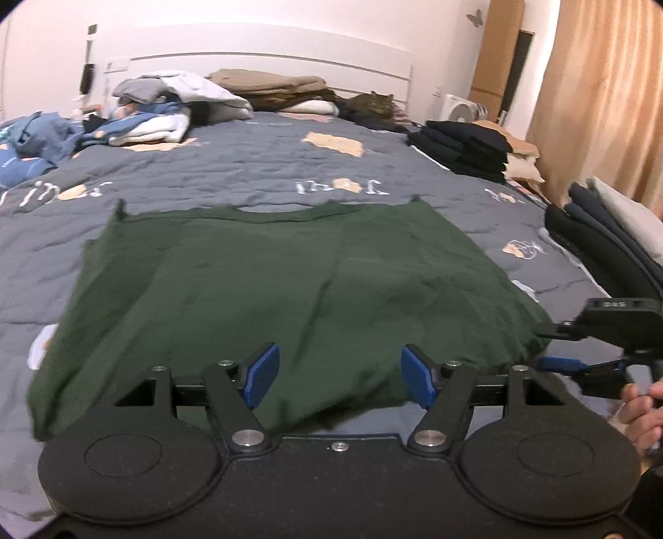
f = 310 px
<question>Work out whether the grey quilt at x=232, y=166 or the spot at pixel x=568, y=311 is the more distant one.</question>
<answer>grey quilt at x=232, y=166</answer>
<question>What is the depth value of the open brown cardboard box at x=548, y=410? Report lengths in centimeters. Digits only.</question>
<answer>not in view</answer>
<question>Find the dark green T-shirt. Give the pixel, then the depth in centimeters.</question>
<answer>x=290, y=290, 26.7 cm</answer>
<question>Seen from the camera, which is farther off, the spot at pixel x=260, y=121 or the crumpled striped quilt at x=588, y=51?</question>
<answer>no crumpled striped quilt in this image</answer>
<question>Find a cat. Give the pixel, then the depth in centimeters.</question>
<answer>x=375, y=104, 135.9 cm</answer>
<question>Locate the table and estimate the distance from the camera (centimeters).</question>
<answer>no table in this image</answer>
